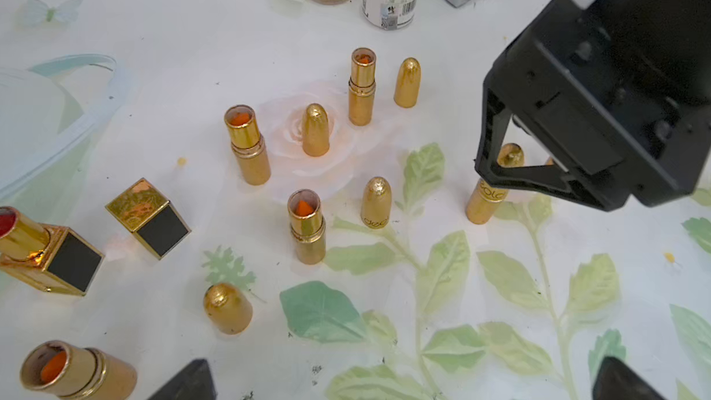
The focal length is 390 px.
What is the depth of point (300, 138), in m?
0.293
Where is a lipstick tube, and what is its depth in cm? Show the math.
Pixel: (49, 257)
Endpoints: (19, 280), (47, 224)
Size in pixels = √((47 − 19)² + (280 − 224)²) = 63 px
Actual size ≈ 3.1 cm
Depth = focal length × actual size ÷ size in pixels = 390 × 3.1 ÷ 63 = 19.2 cm
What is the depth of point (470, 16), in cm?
39.8
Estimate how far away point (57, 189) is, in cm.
24.8
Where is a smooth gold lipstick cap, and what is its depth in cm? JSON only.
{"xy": [376, 194], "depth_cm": 23.8}
